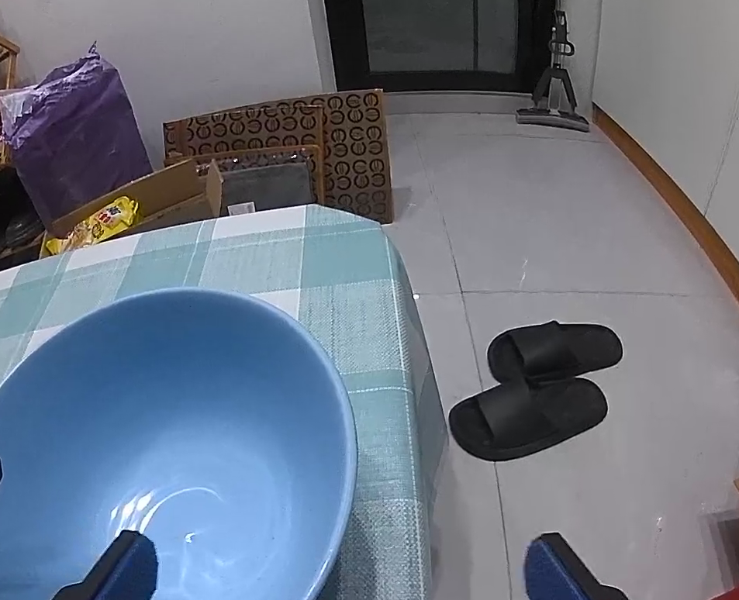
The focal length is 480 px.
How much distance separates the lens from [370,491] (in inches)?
8.19

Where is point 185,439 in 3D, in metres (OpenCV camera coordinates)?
(-0.088, 0.065, 0.208)

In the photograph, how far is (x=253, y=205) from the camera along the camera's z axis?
39.29 inches

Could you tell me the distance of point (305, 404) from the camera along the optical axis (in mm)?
169

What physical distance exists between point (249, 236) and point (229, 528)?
9.33 inches

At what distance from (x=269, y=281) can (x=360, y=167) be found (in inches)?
29.92

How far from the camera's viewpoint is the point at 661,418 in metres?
0.71

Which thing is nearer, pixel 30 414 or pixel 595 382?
pixel 30 414

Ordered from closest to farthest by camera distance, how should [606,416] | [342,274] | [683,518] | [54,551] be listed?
[54,551]
[342,274]
[683,518]
[606,416]

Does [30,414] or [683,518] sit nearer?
[30,414]

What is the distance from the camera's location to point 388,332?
27.9cm

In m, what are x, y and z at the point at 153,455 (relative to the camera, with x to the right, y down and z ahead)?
(-0.106, 0.072, 0.205)

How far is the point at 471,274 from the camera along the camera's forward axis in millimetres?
990

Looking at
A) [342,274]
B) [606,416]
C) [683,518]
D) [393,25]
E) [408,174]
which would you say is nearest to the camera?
[342,274]

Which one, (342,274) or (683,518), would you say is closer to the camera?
(342,274)

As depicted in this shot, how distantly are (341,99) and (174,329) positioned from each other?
2.954 feet

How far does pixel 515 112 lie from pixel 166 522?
178.8 centimetres

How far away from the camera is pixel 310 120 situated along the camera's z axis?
97.6 centimetres

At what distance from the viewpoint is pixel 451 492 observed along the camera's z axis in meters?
0.64

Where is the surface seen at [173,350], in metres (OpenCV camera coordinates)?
(-0.086, 0.020, 0.196)

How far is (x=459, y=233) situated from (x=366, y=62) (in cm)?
84.6

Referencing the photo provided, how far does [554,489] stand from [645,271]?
0.63 metres

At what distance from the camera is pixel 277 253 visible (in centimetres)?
34.4
